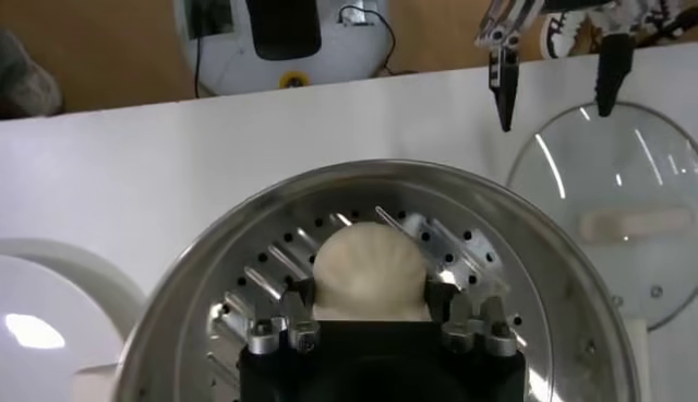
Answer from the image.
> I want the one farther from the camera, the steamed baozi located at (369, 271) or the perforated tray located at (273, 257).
perforated tray
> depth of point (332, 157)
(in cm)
41.4
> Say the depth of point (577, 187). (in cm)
43.5
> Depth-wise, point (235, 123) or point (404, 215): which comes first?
point (404, 215)
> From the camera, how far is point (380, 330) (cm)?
15.5
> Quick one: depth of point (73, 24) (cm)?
112.4
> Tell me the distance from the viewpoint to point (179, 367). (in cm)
23.7
